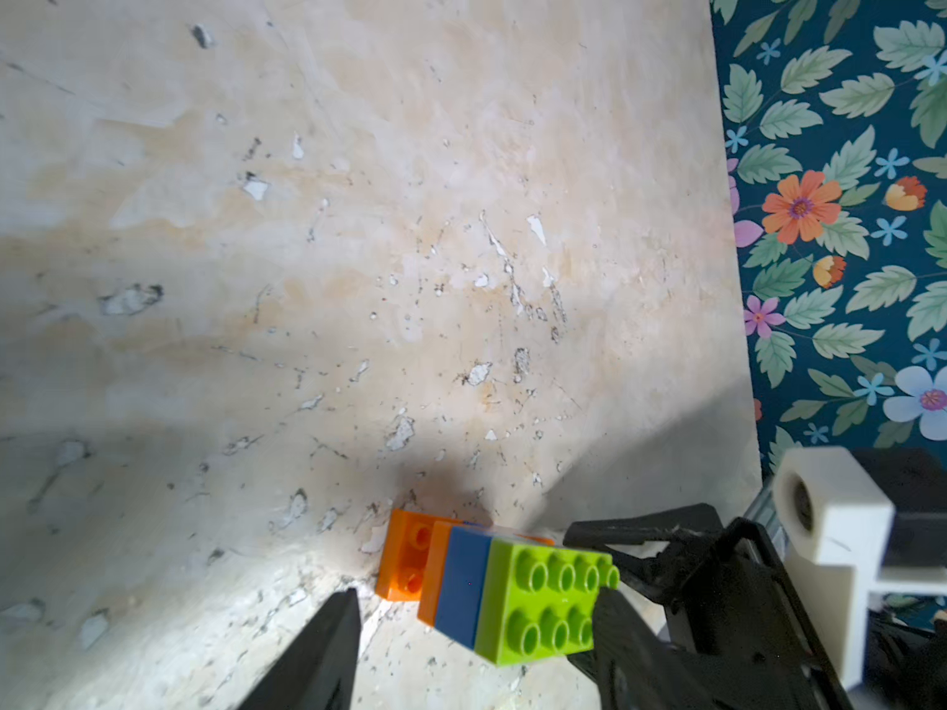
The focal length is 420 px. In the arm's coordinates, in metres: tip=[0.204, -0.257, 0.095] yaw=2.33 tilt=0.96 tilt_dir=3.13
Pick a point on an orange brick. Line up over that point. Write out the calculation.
Orange brick: pixel (409, 531)
Spot straight below the gripper: (323, 549)
Offset right in the image: about 0.031 m
Offset up in the image: about 0.004 m
Image right, in the arm's axes = (cos(yaw), sin(yaw)) = (cos(2.33), sin(2.33)) = (-0.688, 0.725)
Image up, in the arm's axes = (-sin(yaw), cos(yaw)) = (-0.725, -0.688)
Move = offset right * image right + offset up * image up = 0.031 * (-0.688, 0.725) + 0.004 * (-0.725, -0.688) = (-0.024, 0.020) m
Target = tip + move = (0.204, -0.257) + (-0.024, 0.020) = (0.180, -0.237) m
Distance to move = sqrt((-0.024)^2 + 0.020^2) = 0.031 m
Already lined up (within 0.02 m)? 0.031 >= 0.02, so no
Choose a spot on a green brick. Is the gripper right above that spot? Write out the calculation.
Green brick: pixel (542, 583)
Spot straight below the gripper: (323, 549)
Offset right in the image: about 0.038 m
Offset up in the image: about -0.005 m
Image right, in the arm's axes = (cos(yaw), sin(yaw)) = (cos(2.33), sin(2.33)) = (-0.688, 0.725)
Image up, in the arm's axes = (-sin(yaw), cos(yaw)) = (-0.725, -0.688)
Move = offset right * image right + offset up * image up = 0.038 * (-0.688, 0.725) + (-0.005) * (-0.725, -0.688) = (-0.023, 0.031) m
Target = tip + move = (0.204, -0.257) + (-0.023, 0.031) = (0.181, -0.226) m
Distance to move = sqrt((-0.023)^2 + 0.031^2) = 0.039 m
Lined up (within 0.02 m)? 0.039 >= 0.02, so no
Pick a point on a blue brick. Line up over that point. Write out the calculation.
Blue brick: pixel (467, 557)
Spot straight below the gripper: (323, 549)
Offset right in the image: about 0.027 m
Offset up in the image: about 0.001 m
Image right, in the arm's axes = (cos(yaw), sin(yaw)) = (cos(2.33), sin(2.33)) = (-0.688, 0.725)
Image up, in the arm's axes = (-sin(yaw), cos(yaw)) = (-0.725, -0.688)
Move = offset right * image right + offset up * image up = 0.027 * (-0.688, 0.725) + 0.001 * (-0.725, -0.688) = (-0.019, 0.019) m
Target = tip + move = (0.204, -0.257) + (-0.019, 0.019) = (0.185, -0.238) m
Distance to move = sqrt((-0.019)^2 + 0.019^2) = 0.027 m
Already lined up (within 0.02 m)? 0.027 >= 0.02, so no
